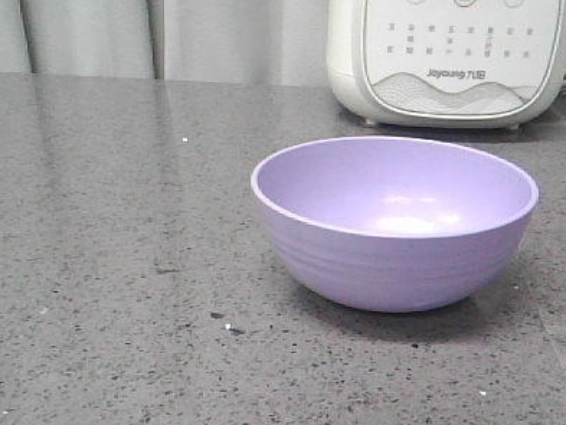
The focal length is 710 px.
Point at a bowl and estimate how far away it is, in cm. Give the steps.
Pixel: (411, 242)
Edges: (264, 224), (526, 224)
Size in the image = 526 - 264 = 262 px
Actual size: about 11.4 cm
Distance = focal length * actual size / size in the image = 710 * 11.4 / 262 = 30.9 cm
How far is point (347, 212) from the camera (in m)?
0.390
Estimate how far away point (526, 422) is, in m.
0.274
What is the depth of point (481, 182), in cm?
37.5
